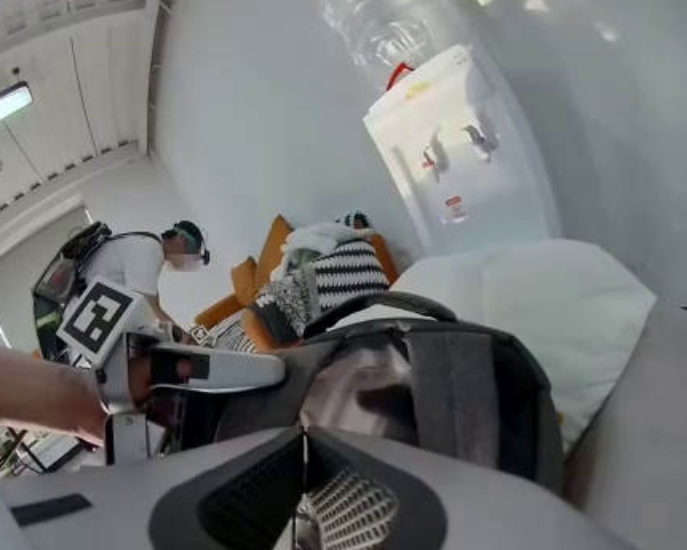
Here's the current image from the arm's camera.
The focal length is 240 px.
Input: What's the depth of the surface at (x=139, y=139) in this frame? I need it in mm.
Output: 2051 millimeters
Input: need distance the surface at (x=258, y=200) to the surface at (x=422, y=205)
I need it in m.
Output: 1.227 meters
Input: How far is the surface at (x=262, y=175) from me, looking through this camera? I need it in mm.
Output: 1337 millimeters
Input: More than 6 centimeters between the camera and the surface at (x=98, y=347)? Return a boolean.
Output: true
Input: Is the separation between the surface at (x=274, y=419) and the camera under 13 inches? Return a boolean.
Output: true
